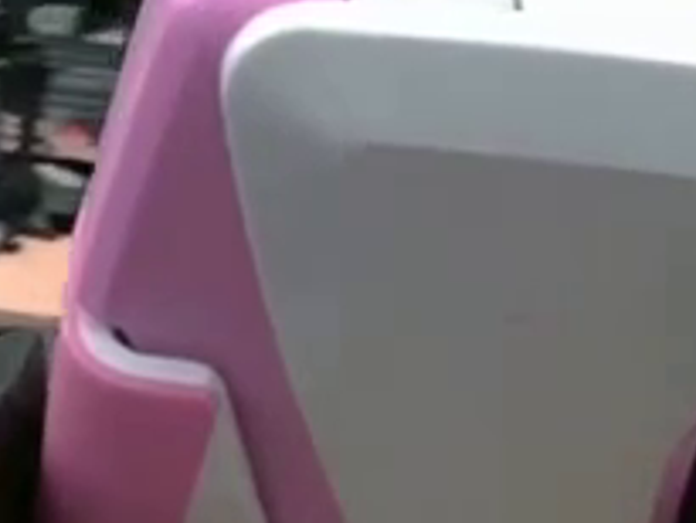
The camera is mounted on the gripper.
Camera distance of the surface at (181, 185) in cm? Reply in plain English. Answer: 7.0 centimetres.
How far into the scene is the surface at (259, 402), counting from the camera in cm? Reply in plain English. Answer: About 7.6 centimetres from the camera.
What's the as-the-crow-flies distance from the surface at (181, 185) to the surface at (690, 351) in cm? Reply in plain English. Answer: I'd say 3.5 centimetres.
